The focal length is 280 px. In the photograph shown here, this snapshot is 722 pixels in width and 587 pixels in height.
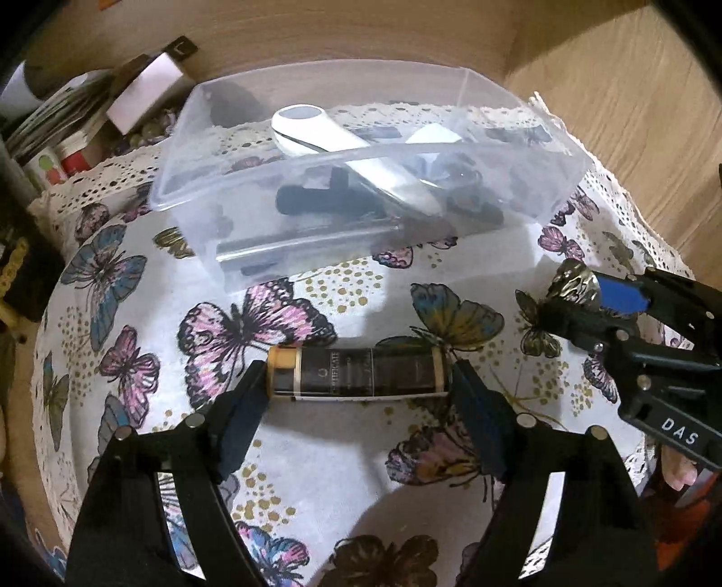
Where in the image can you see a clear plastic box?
(361,181)

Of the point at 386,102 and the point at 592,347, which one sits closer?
the point at 592,347

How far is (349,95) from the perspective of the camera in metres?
0.214

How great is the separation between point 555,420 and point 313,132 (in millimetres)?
236

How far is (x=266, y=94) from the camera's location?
0.577 feet

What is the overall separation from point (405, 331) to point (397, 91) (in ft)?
0.773

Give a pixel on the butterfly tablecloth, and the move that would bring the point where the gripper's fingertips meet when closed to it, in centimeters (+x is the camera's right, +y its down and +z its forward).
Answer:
(343, 461), offset (-0.7, 3.7, -2.9)

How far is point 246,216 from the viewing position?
9.9cm

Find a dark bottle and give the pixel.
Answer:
(357, 373)

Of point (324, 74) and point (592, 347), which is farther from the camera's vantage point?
point (324, 74)

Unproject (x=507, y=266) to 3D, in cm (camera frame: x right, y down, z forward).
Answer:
(9.6, -1.6, 16.5)

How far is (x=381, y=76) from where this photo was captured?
0.195m

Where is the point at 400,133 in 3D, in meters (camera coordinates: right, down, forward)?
(0.038, -0.153, 0.237)

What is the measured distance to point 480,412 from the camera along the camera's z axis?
79 mm

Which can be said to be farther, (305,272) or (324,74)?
(324,74)

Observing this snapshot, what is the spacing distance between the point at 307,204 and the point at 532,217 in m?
0.176

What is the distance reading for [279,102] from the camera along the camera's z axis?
0.627 ft

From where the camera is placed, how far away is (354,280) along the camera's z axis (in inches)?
5.81

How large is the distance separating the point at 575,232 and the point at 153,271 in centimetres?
33.1

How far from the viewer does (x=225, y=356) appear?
0.386 ft
